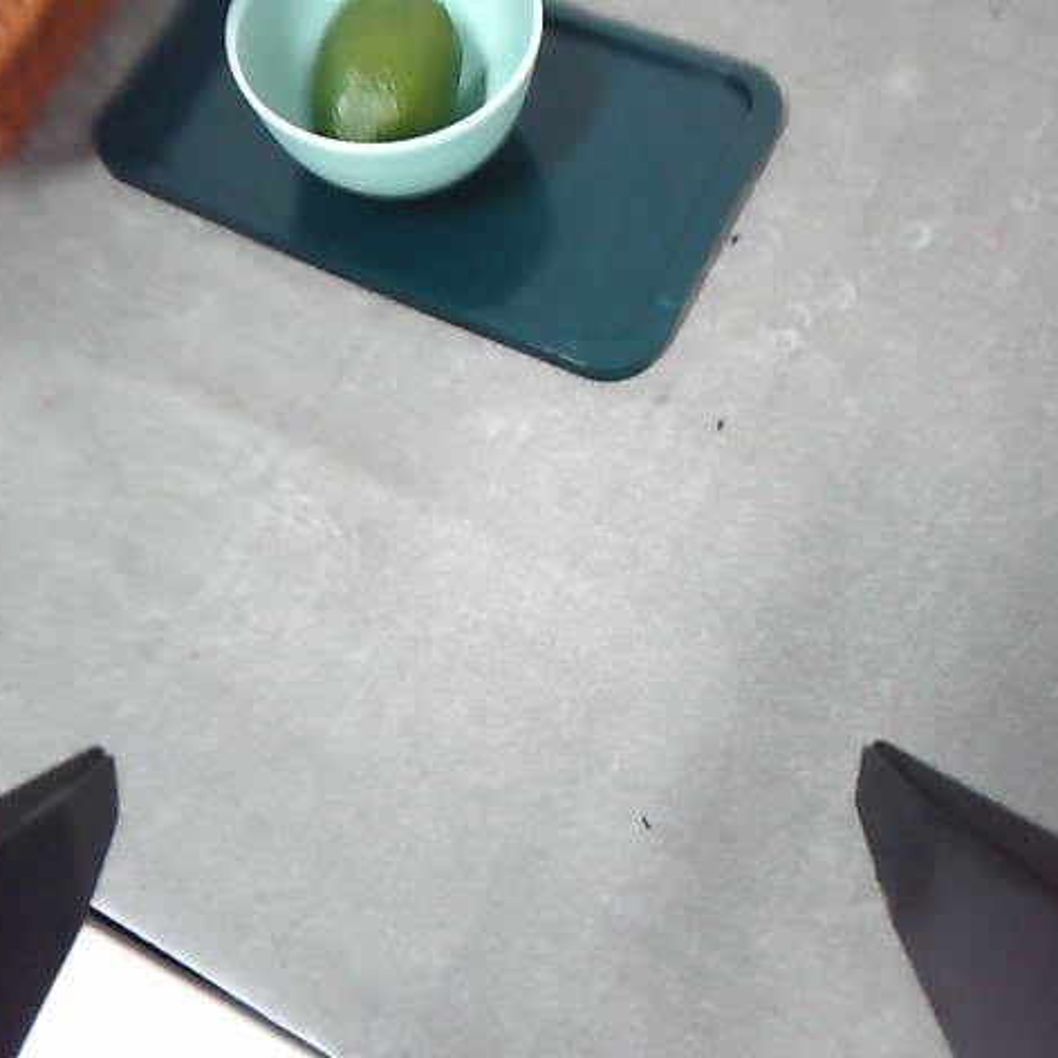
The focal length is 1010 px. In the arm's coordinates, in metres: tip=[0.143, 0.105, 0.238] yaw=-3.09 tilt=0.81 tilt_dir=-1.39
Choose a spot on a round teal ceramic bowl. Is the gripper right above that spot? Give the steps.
Round teal ceramic bowl: pixel (388, 169)
Where the gripper would land: (572, 918)
Offset right in the picture ≈ -0.060 m
Offset up in the picture ≈ 0.258 m
Picture right, in the arm's axes = (cos(yaw), sin(yaw)) = (cos(-3.09), sin(-3.09)) = (-0.999, -0.052)
Picture up, in the arm's axes = (-sin(yaw), cos(yaw)) = (0.052, -0.999)
Move = offset right · picture right + offset up · picture up = -0.060 · (-0.999, -0.052) + 0.258 · (0.052, -0.999) = (0.073, -0.255) m
Target = tip + move = (0.143, 0.105) + (0.073, -0.255) = (0.216, -0.150) m
Distance to move = √(0.073² + (-0.255)²) = 0.265 m
Lined up (within 0.02 m)? 0.265 ≥ 0.02, so no
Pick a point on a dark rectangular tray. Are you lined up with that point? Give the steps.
Dark rectangular tray: pixel (626, 202)
Where the gripper would land: (572, 918)
Offset right in the picture ≈ 0.029 m
Offset up in the picture ≈ 0.280 m
Picture right, in the arm's axes = (cos(yaw), sin(yaw)) = (cos(-3.09), sin(-3.09)) = (-0.999, -0.052)
Picture up, in the arm's axes = (-sin(yaw), cos(yaw)) = (0.052, -0.999)
Move = offset right · picture right + offset up · picture up = 0.029 · (-0.999, -0.052) + 0.280 · (0.052, -0.999) = (-0.014, -0.281) m
Target = tip + move = (0.143, 0.105) + (-0.014, -0.281) = (0.129, -0.176) m
Distance to move = √((-0.014)² + (-0.281)²) = 0.281 m
Lined up (within 0.02 m)? 0.281 ≥ 0.02, so no
